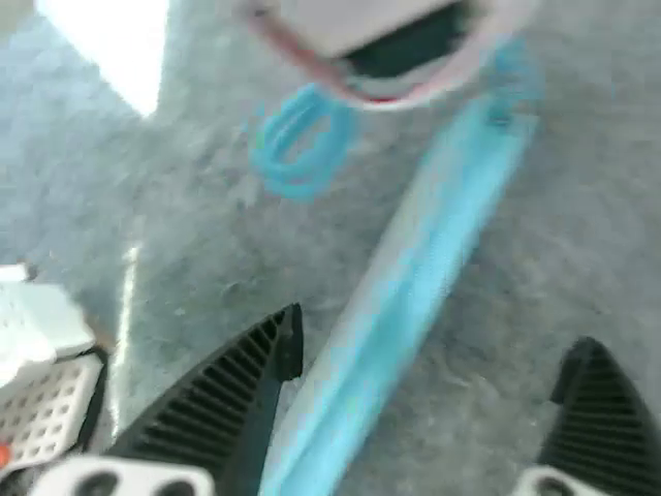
**distance from camera to pixel (x=212, y=313) (centimeters)?**
28.1 cm.

**i need the depth for pixel (x=56, y=71)
Measure in centimeters.**
29.3 cm.

**I want the depth gap: how far behind pixel (x=135, y=436) is pixel (x=10, y=122) (centimeters)?**
20.4 cm.

**Length of the straight line joining pixel (x=135, y=436) and pixel (x=318, y=109) (centimeters)?**
24.6 cm.

